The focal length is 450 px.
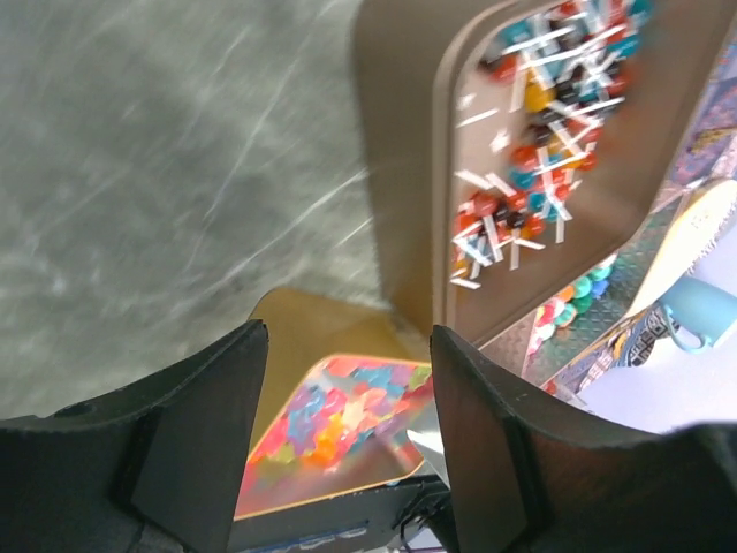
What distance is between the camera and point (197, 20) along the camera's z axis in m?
0.139

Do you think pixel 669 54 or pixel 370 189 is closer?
pixel 370 189

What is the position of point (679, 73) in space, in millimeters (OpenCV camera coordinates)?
(176, -116, 251)

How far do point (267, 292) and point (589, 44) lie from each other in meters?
0.206

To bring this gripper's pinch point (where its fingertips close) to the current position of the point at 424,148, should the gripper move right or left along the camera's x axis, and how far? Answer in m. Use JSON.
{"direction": "right", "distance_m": 0.028}

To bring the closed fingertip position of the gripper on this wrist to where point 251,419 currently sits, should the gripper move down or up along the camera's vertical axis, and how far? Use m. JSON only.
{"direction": "down", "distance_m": 0.023}

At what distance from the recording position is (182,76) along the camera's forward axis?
14.6 cm

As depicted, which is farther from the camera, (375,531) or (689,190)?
(375,531)

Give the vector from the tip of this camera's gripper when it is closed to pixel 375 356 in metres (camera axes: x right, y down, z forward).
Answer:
(0.010, 0.021, 0.079)

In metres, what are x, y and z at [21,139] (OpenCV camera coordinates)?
(-0.102, -0.041, 0.131)

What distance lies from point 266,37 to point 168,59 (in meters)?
0.034

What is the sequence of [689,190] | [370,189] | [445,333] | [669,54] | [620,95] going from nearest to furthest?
[445,333] → [370,189] → [669,54] → [620,95] → [689,190]

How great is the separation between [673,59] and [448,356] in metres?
0.246

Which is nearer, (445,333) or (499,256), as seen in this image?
(445,333)

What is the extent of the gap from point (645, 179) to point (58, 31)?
0.318m

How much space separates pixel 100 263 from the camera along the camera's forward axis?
16.7 cm

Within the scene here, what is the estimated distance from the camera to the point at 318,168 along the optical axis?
199 mm

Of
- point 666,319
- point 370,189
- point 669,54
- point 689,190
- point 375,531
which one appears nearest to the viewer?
point 370,189

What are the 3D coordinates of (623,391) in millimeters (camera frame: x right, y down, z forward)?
(471, 205, 821)

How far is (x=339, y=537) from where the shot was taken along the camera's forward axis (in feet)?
1.597

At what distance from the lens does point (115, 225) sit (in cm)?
16.2

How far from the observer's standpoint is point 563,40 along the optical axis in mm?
217

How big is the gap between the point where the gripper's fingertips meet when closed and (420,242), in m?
0.075

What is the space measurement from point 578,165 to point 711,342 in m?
0.561

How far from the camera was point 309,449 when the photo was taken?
295 millimetres

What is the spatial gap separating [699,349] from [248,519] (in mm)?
695

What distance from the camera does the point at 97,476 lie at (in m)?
0.057
